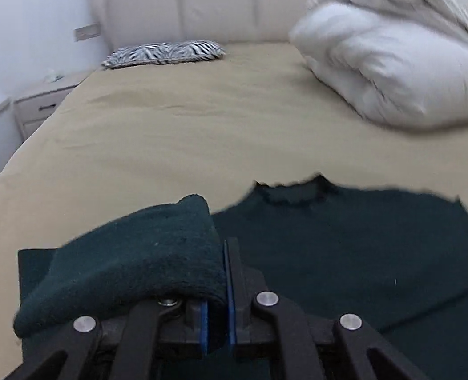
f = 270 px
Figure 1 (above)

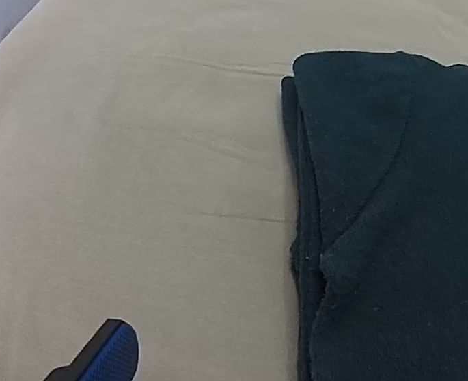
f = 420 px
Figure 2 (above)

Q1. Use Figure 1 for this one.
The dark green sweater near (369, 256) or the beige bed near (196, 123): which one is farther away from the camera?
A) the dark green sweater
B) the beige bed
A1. B

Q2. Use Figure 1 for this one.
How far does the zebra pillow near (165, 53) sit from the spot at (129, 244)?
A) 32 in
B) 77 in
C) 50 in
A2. C

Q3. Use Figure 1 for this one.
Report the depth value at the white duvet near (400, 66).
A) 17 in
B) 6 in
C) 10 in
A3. A

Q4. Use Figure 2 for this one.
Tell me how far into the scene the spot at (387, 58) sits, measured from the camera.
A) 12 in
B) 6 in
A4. A

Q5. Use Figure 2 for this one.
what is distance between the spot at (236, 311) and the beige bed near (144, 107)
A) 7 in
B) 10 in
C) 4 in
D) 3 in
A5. A

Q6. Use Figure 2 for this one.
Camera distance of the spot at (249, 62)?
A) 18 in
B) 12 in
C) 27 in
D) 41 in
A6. B

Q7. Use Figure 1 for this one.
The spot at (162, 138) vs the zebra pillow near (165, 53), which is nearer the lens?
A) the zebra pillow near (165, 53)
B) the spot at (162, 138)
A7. B

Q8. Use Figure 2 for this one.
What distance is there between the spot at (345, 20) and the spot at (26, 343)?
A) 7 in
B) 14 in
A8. B

